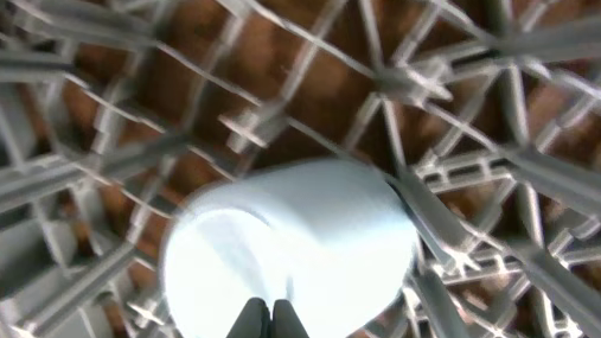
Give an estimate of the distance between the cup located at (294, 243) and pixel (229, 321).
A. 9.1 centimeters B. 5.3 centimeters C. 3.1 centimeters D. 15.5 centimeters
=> C. 3.1 centimeters
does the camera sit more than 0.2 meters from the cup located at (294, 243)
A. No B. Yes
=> A. No
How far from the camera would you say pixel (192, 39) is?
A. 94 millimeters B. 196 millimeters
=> B. 196 millimeters
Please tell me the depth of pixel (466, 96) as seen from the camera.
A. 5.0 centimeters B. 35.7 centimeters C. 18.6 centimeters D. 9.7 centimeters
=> C. 18.6 centimeters
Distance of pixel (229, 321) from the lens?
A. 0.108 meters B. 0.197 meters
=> A. 0.108 meters
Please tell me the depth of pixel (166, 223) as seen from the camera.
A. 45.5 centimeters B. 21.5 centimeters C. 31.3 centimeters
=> B. 21.5 centimeters
